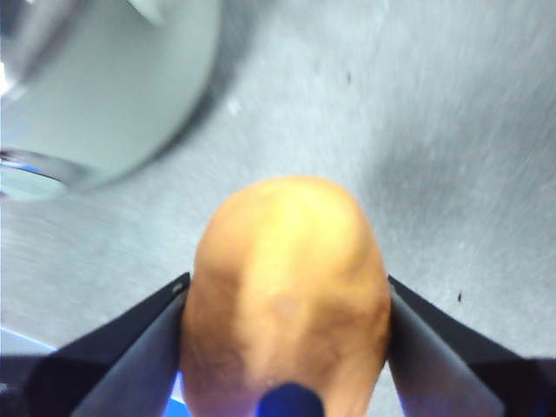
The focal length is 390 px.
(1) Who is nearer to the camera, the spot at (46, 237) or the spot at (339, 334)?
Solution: spot at (339, 334)
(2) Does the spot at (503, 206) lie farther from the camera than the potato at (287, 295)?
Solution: yes
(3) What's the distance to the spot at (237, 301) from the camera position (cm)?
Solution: 8.8
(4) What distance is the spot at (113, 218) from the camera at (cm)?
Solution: 30.7
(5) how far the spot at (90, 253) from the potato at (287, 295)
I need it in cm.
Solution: 27.0
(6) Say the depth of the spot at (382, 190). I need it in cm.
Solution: 27.2
